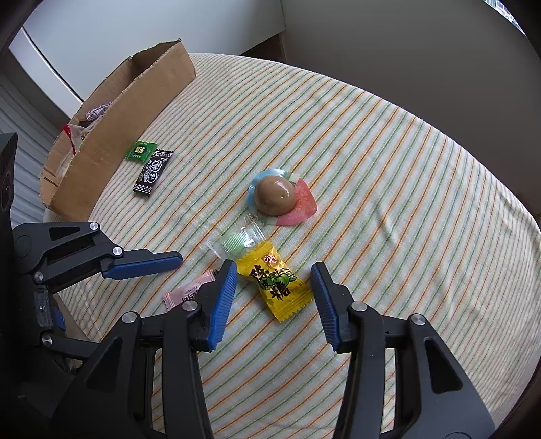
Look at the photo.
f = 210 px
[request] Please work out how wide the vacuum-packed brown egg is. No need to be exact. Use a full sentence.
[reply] For the vacuum-packed brown egg, the width is 1 inch.
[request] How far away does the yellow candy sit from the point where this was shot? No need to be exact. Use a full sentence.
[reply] The range from the camera to the yellow candy is 4 inches.
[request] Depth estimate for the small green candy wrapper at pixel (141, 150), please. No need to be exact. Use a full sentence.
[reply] Judging by eye, the small green candy wrapper at pixel (141, 150) is 7 inches from the camera.
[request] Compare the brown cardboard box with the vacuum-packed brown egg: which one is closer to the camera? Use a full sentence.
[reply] Depth-wise, of the brown cardboard box and the vacuum-packed brown egg, the nearer is the vacuum-packed brown egg.
